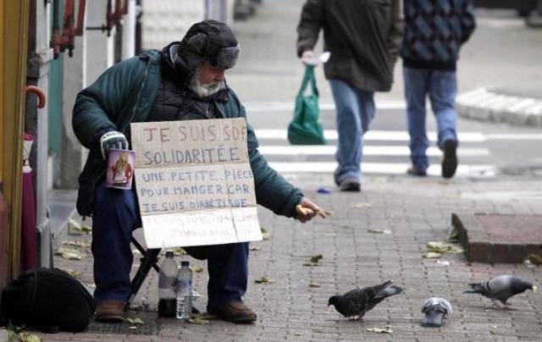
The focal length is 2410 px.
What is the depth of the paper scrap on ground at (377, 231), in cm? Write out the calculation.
Edge pixels: (367, 231), (391, 232)
Real span: about 15.5 cm
Apparent span = sqrt((391 - 367)^2 + (232 - 231)^2) = 24 px
Depth = focal length * real span / apparent span = 2410 * 15.5 / 24 = 1556.5 cm
